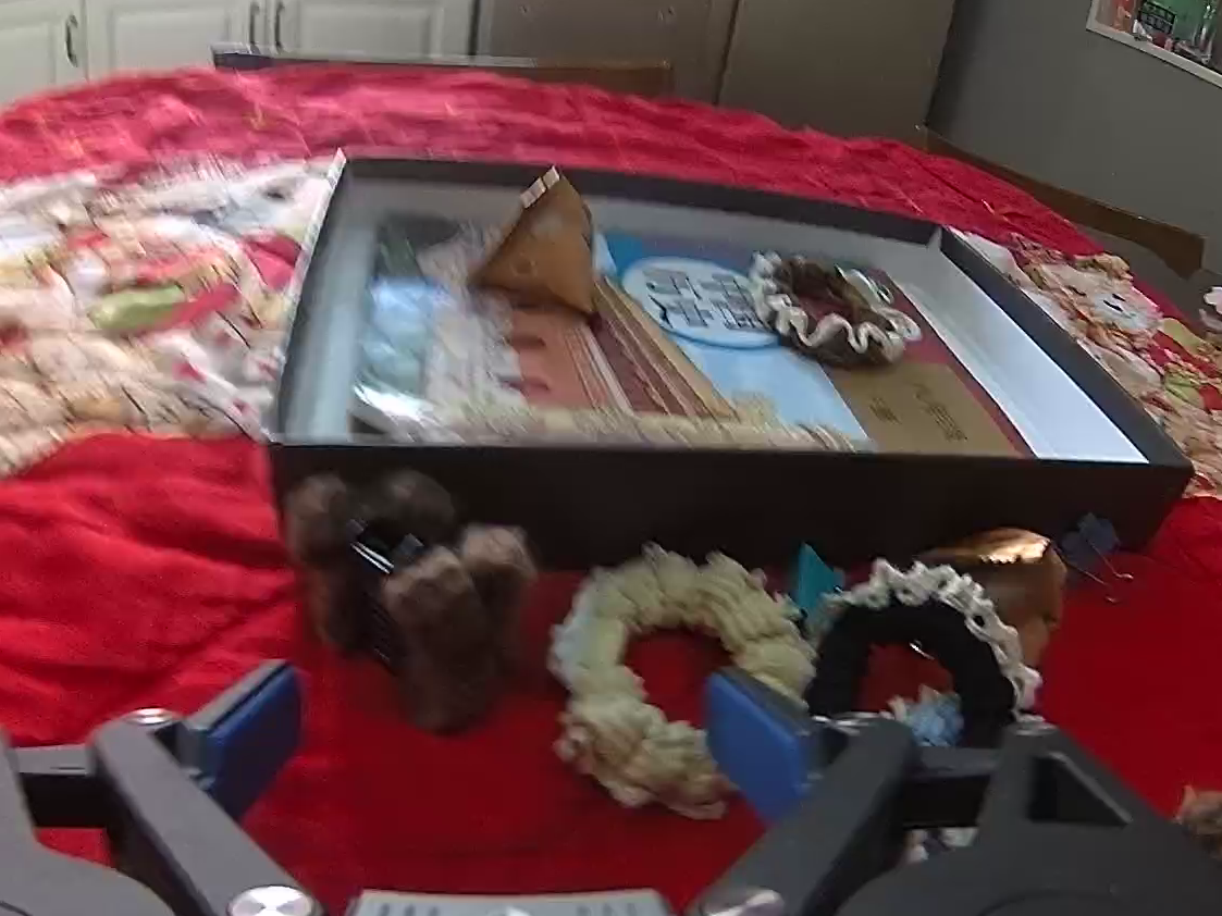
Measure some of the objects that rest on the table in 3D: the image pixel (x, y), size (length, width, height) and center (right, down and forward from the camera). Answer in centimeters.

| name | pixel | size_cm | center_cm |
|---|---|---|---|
| brown fuzzy scrunchie | [389, 566] | [5.3, 3.0, 3.7] | [-4.4, 3.0, 16.9] |

